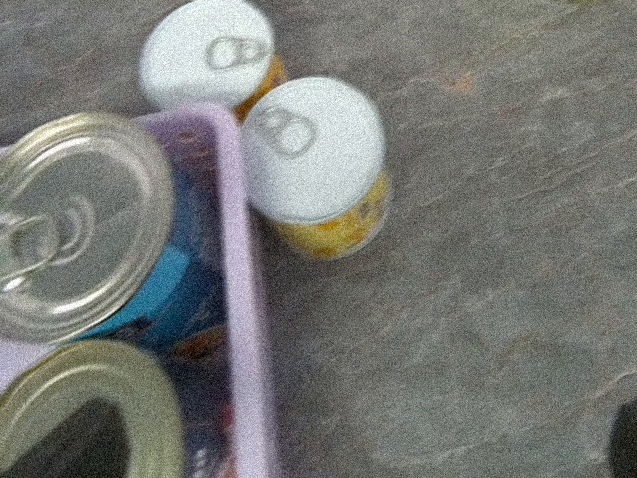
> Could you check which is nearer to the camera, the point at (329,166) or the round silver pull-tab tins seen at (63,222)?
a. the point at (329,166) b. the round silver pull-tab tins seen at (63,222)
b. the round silver pull-tab tins seen at (63,222)
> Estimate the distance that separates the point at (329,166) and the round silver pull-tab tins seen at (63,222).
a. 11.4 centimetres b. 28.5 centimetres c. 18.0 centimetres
a. 11.4 centimetres
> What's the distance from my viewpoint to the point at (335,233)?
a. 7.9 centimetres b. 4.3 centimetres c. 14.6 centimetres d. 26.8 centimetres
d. 26.8 centimetres
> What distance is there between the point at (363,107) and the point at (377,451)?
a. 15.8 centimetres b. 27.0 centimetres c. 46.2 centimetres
a. 15.8 centimetres
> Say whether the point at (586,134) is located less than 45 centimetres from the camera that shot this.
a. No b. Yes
b. Yes
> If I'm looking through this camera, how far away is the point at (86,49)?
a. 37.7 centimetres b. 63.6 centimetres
a. 37.7 centimetres
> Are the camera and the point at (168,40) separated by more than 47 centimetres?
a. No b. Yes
a. No
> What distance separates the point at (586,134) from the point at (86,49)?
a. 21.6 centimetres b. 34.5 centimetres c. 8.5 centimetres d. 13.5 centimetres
b. 34.5 centimetres
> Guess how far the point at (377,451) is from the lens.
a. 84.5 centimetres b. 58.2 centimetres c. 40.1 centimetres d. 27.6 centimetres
d. 27.6 centimetres
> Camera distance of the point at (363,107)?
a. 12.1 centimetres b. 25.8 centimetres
b. 25.8 centimetres
